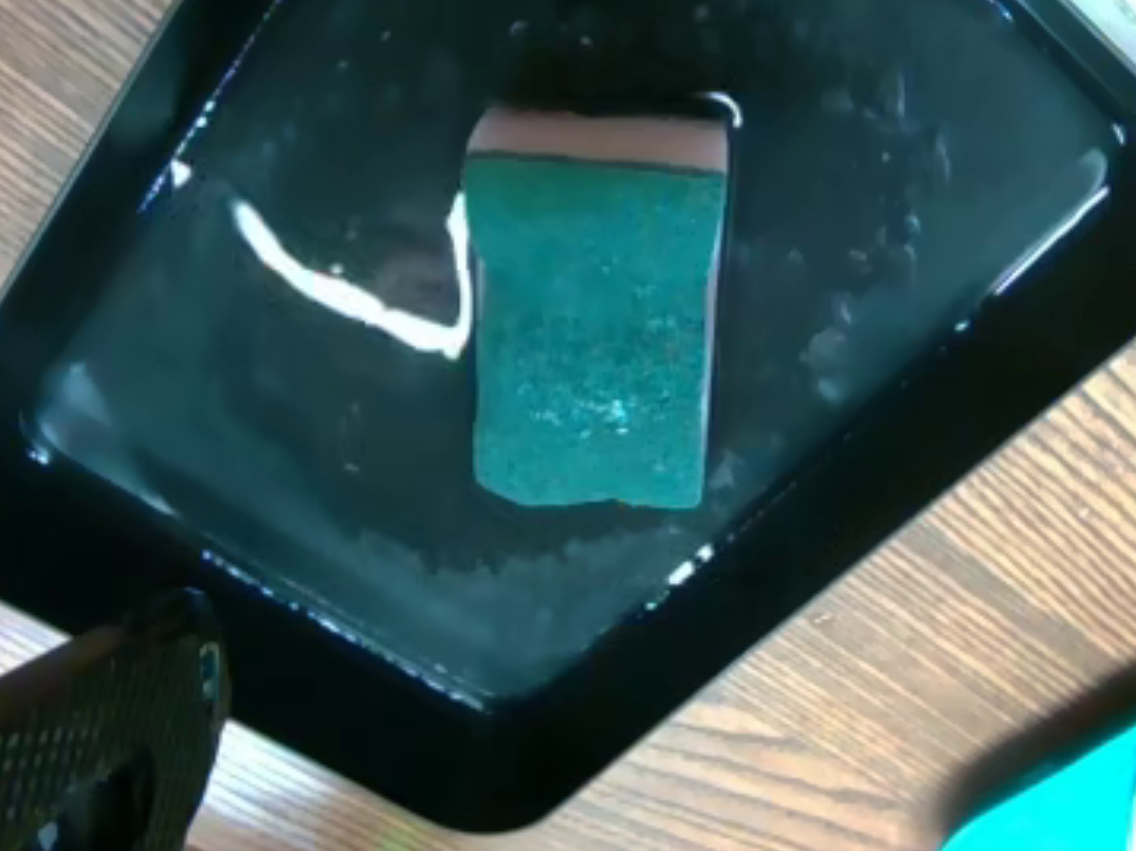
Give me the width of the green sponge, please. Roughly is fine. Spell it out.
two inches
Let me know the depth of the green sponge. Roughly is fine. Spell it out.
eight inches
What is the longest dimension of the green sponge? Roughly is fine. Spell it out.
four inches
